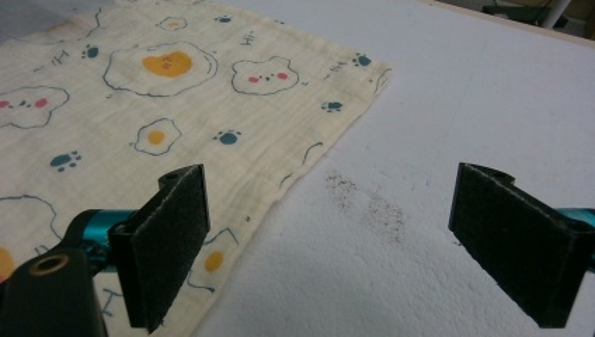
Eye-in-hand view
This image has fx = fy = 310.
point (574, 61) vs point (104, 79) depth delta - 0.043 m
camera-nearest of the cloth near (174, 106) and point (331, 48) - The cloth near (174, 106)
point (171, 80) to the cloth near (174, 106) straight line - 0.032 m
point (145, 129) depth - 0.197 m
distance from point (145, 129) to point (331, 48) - 0.172 m
